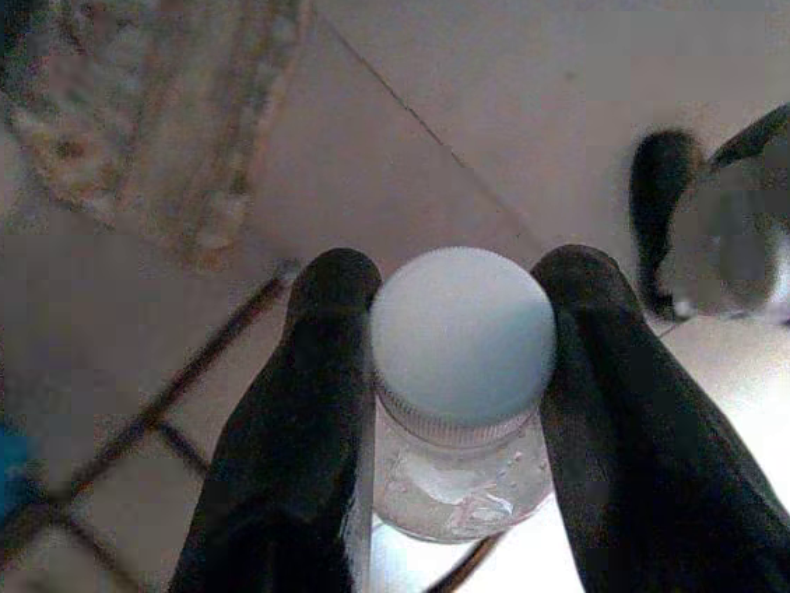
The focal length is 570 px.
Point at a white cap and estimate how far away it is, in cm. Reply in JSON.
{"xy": [460, 319], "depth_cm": 8.2}
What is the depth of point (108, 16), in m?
0.631
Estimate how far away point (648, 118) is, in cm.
56.0
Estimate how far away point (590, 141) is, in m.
0.576
